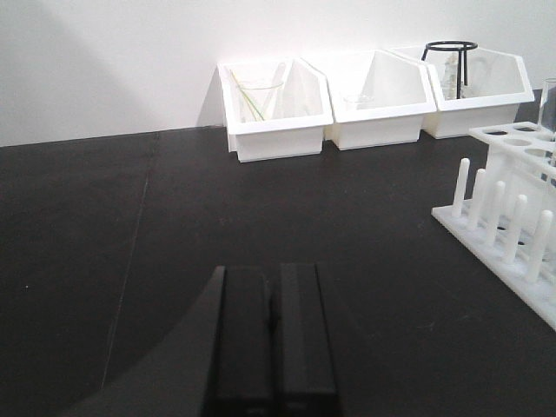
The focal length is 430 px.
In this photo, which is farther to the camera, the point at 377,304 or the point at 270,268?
the point at 270,268

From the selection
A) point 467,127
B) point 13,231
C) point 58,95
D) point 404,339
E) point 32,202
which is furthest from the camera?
point 58,95

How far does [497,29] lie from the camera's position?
84.6 centimetres

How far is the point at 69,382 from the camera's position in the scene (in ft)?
1.011

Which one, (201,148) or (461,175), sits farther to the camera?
(201,148)

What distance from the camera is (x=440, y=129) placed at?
67.8cm

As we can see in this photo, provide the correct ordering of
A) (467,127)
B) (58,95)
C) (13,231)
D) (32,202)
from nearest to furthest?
(13,231)
(32,202)
(467,127)
(58,95)

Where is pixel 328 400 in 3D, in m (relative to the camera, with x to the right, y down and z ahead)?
(0.010, 0.034, 0.069)

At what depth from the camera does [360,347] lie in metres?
0.082

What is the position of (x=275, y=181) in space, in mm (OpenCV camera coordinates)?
(9, -12, 586)

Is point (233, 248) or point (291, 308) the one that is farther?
point (233, 248)

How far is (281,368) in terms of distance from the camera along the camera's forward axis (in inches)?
3.00

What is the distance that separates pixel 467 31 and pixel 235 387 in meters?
0.923

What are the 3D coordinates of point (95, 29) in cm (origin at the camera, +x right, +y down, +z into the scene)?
(-29.6, -27.2, 73.0)

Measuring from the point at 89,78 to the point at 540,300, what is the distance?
2.422 feet

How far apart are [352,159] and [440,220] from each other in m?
0.199

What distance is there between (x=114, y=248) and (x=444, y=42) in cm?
64.3

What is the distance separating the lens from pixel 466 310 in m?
0.347

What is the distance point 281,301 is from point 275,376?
0.80 inches

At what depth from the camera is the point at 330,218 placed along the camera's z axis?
489mm

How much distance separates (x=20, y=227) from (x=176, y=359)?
525mm

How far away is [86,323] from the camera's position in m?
0.362

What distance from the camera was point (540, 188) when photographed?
362 millimetres
